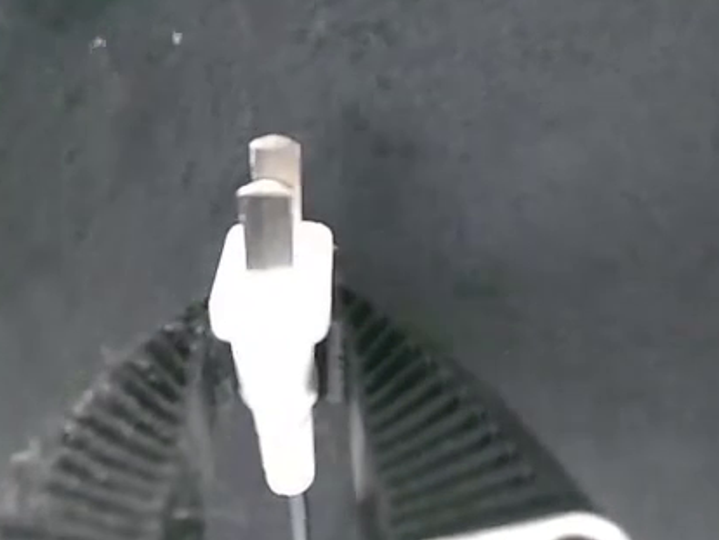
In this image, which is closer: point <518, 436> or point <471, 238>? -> Point <518, 436>.
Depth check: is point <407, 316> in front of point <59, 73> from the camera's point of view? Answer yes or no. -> No.
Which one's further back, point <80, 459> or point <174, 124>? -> Point <174, 124>.
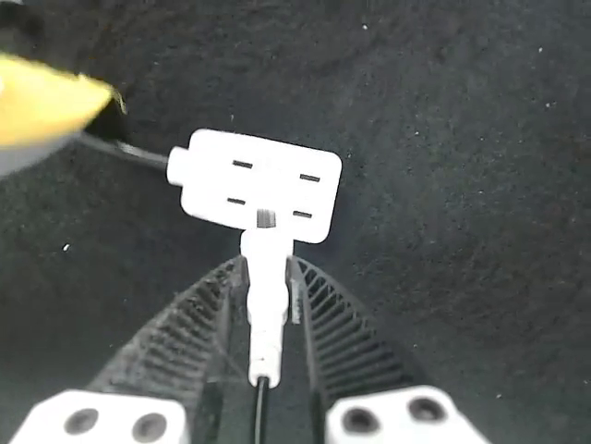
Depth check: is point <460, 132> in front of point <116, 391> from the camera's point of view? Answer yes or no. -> No.
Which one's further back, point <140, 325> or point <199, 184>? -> Point <140, 325>.
